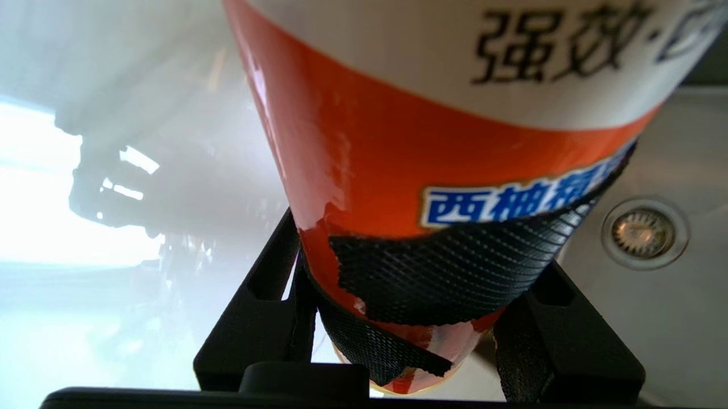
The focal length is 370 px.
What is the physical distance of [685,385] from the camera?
1.649ft

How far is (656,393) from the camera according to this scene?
1.708ft

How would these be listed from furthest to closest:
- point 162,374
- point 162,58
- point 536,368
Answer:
1. point 162,374
2. point 162,58
3. point 536,368

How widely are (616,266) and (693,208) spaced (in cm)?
13.2

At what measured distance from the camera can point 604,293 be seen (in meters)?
0.60

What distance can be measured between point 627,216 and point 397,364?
652 mm

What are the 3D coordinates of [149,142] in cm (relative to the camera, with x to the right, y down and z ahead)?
(-22.4, -6.9, 38.2)

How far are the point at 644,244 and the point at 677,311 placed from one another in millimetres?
103

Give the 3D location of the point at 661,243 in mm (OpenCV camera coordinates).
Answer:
(447, 52, 551)

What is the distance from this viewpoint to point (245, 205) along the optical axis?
0.46 meters

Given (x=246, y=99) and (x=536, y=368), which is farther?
(x=246, y=99)

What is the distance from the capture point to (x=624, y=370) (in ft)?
0.24

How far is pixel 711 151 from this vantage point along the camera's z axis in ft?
1.73

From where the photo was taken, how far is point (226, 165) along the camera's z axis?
43.2cm

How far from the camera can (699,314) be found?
0.51m

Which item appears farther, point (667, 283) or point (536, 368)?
point (667, 283)

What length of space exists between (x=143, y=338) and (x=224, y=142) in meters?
0.25

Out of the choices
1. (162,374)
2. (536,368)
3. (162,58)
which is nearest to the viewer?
(536,368)

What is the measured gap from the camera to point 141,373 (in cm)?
44.5

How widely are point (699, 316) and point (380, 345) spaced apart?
0.63m

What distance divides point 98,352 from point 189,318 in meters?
0.10

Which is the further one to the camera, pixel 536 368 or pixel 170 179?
pixel 170 179

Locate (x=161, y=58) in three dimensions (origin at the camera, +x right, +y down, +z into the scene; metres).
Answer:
(-0.202, -0.150, 0.366)
